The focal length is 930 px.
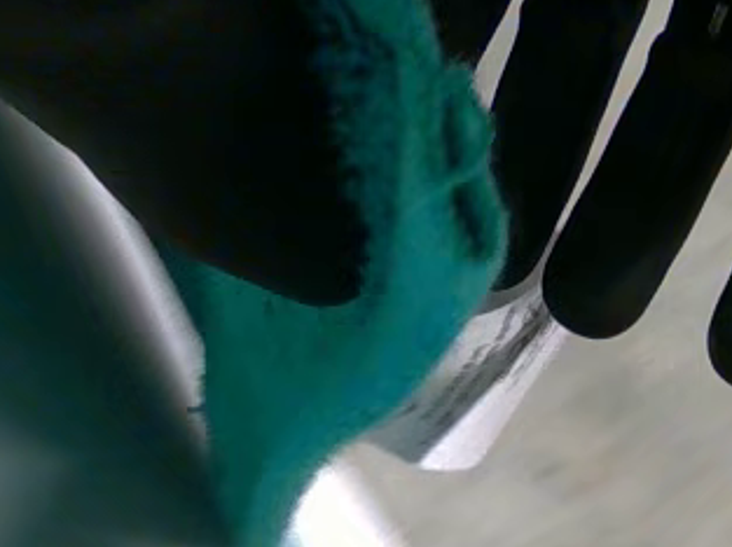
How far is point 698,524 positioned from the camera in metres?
0.509

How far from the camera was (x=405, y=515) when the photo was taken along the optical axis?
55.5cm

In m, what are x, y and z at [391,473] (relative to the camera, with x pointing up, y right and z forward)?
(-0.122, 0.016, 0.558)

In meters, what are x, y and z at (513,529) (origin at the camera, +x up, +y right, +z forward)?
(-0.154, 0.088, 0.538)

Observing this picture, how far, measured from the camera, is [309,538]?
45.8 cm

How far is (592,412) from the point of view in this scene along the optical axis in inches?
20.70

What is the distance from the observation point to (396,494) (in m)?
0.557

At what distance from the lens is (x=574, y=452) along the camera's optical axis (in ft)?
1.734

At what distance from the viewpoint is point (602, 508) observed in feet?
1.719

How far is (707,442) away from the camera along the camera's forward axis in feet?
1.667

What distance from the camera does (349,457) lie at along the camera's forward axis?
1.851ft

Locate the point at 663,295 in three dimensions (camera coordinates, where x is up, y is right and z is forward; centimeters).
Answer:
(-1.2, 17.0, 51.5)
